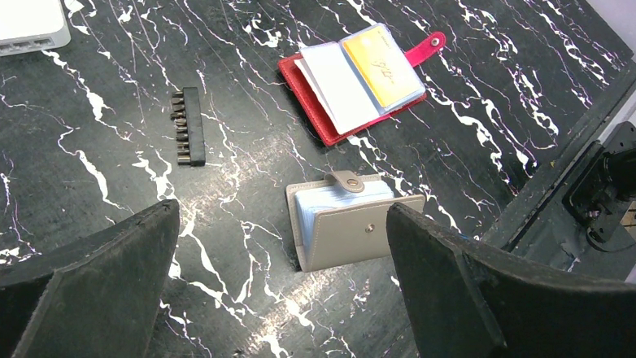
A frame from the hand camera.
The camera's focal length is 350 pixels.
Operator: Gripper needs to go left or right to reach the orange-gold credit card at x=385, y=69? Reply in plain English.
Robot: right
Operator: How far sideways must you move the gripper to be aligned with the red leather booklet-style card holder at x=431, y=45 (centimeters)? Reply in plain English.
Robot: That's 17.6 cm to the right.
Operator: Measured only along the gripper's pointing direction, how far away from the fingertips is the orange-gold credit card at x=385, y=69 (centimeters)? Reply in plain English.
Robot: 24.6 cm along the approach axis.
